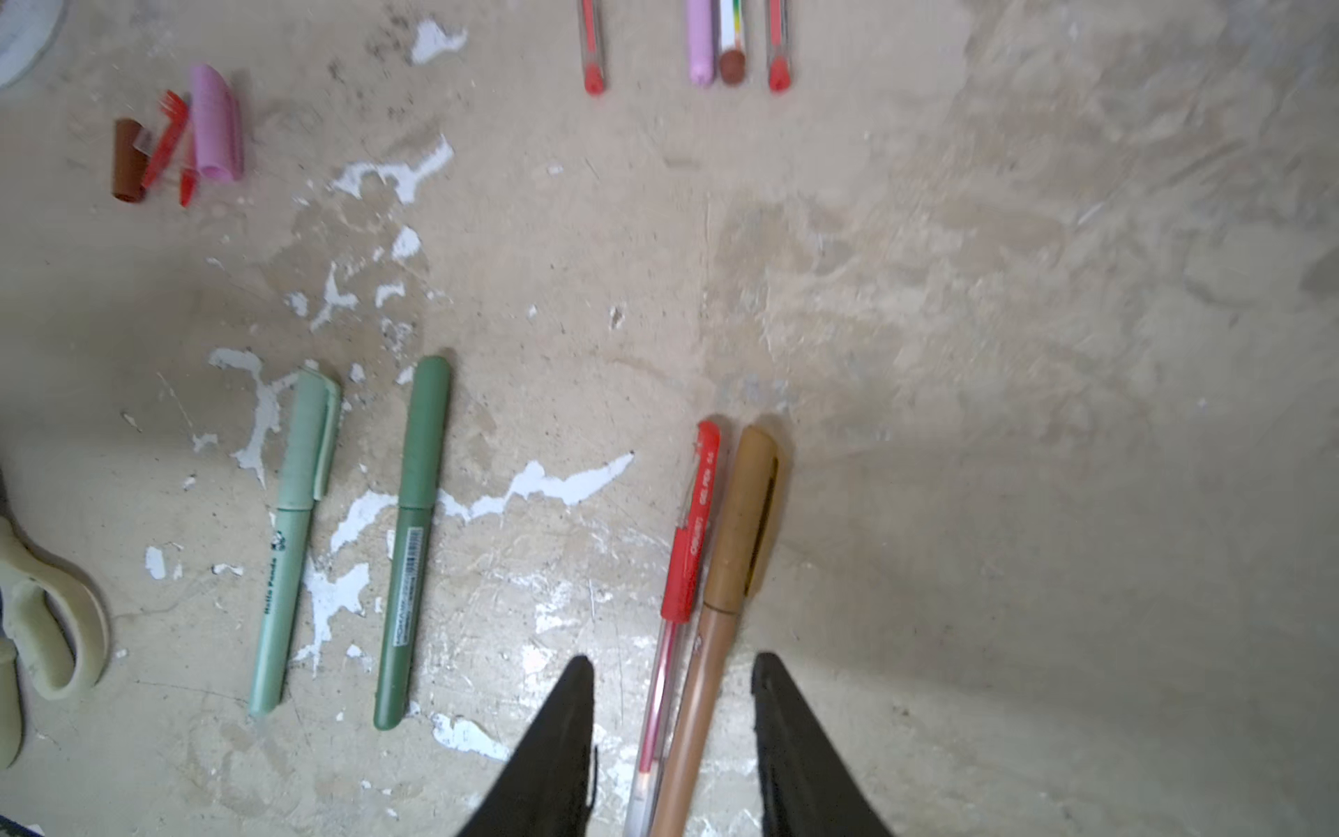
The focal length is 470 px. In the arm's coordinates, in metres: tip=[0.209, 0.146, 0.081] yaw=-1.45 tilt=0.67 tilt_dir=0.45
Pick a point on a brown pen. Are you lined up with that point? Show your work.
Brown pen: pixel (741, 527)
Spot straight below the gripper: (711, 610)
Offset right in the picture: about 0.011 m
Offset up in the picture: about 0.025 m
Picture right, in the arm's axes = (cos(yaw), sin(yaw)) = (cos(-1.45), sin(-1.45)) = (0.121, -0.993)
Picture up, in the arm's axes = (-sin(yaw), cos(yaw)) = (0.993, 0.121)
Move = offset right * picture right + offset up * picture up = 0.011 * (0.121, -0.993) + 0.025 * (0.993, 0.121) = (0.026, -0.008) m
Target = tip + move = (0.209, 0.146) + (0.026, -0.008) = (0.235, 0.138) m
Distance to move = sqrt(0.026^2 + (-0.008)^2) = 0.027 m
Lined up (within 0.02 m)? 0.027 >= 0.02, so no
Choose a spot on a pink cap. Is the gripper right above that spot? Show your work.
Pink cap: pixel (216, 117)
Spot straight below the gripper: (711, 610)
Offset right in the picture: about -0.250 m
Offset up in the picture: about 0.215 m
Picture right, in the arm's axes = (cos(yaw), sin(yaw)) = (cos(-1.45), sin(-1.45)) = (0.121, -0.993)
Picture up, in the arm's axes = (-sin(yaw), cos(yaw)) = (0.993, 0.121)
Move = offset right * picture right + offset up * picture up = -0.250 * (0.121, -0.993) + 0.215 * (0.993, 0.121) = (0.183, 0.274) m
Target = tip + move = (0.209, 0.146) + (0.183, 0.274) = (0.392, 0.420) m
Distance to move = sqrt(0.183^2 + 0.274^2) = 0.329 m
Lined up (within 0.02 m)? 0.329 >= 0.02, so no
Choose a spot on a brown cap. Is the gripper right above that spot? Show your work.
Brown cap: pixel (127, 158)
Spot straight below the gripper: (711, 610)
Offset right in the picture: about -0.318 m
Offset up in the picture: about 0.208 m
Picture right, in the arm's axes = (cos(yaw), sin(yaw)) = (cos(-1.45), sin(-1.45)) = (0.121, -0.993)
Picture up, in the arm's axes = (-sin(yaw), cos(yaw)) = (0.993, 0.121)
Move = offset right * picture right + offset up * picture up = -0.318 * (0.121, -0.993) + 0.208 * (0.993, 0.121) = (0.168, 0.341) m
Target = tip + move = (0.209, 0.146) + (0.168, 0.341) = (0.377, 0.487) m
Distance to move = sqrt(0.168^2 + 0.341^2) = 0.380 m
Lined up (within 0.02 m)? 0.380 >= 0.02, so no
